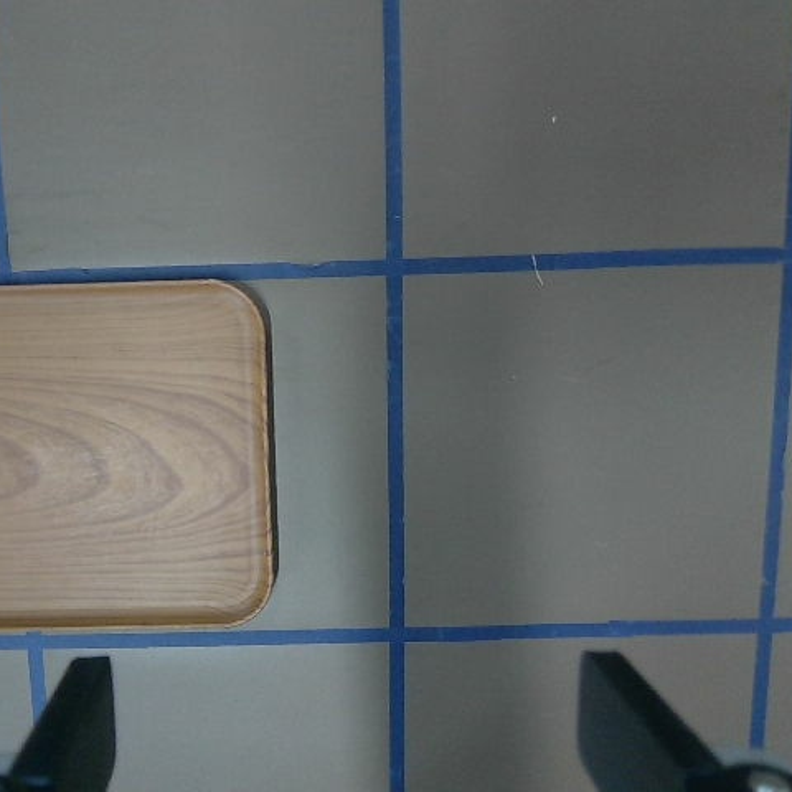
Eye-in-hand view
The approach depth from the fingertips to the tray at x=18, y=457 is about 33.2 centimeters.
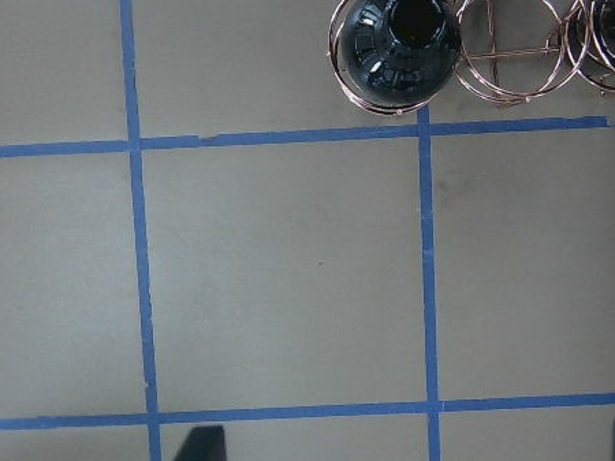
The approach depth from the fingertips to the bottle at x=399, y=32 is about 12.7 centimeters.
